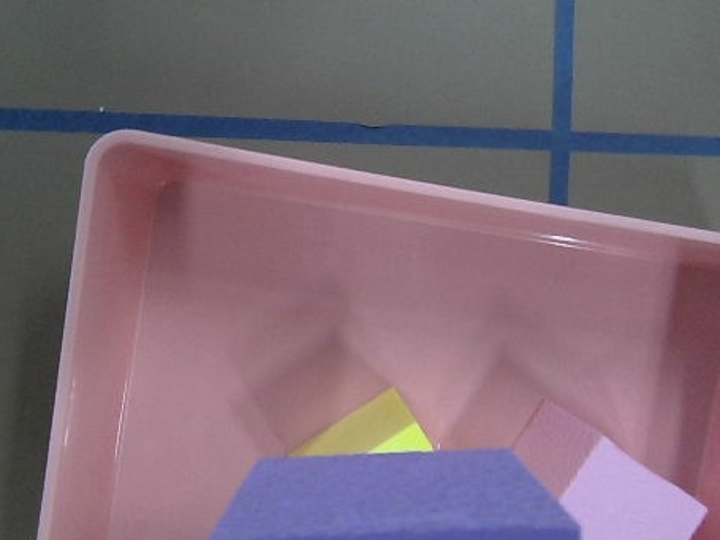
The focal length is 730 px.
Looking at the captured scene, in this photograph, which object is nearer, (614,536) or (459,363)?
(614,536)

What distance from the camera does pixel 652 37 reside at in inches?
14.97

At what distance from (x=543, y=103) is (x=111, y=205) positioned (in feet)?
0.72

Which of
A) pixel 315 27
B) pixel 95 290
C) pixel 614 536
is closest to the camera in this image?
pixel 95 290

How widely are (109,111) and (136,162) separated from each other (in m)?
0.08

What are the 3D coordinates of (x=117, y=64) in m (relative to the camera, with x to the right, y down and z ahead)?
(-0.114, -0.097, 0.344)

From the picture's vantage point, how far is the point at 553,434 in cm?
35.7

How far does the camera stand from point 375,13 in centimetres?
35.9

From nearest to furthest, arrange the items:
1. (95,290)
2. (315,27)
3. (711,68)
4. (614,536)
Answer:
(95,290)
(614,536)
(315,27)
(711,68)

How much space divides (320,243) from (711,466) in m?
0.24

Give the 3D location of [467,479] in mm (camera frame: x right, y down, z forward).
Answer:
(20, 39, 136)

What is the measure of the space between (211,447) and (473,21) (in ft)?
0.81

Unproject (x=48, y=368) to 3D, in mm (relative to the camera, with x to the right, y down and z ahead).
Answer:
(-150, 47, 349)

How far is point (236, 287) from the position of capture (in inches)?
14.03

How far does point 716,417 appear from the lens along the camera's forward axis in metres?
0.40

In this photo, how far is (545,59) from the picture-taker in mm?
372

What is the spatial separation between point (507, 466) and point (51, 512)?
183mm

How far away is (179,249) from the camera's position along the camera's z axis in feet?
1.15

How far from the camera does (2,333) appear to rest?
0.34 m

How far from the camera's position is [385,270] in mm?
365

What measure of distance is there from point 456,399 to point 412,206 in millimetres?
112

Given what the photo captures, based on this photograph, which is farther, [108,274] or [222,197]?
[222,197]
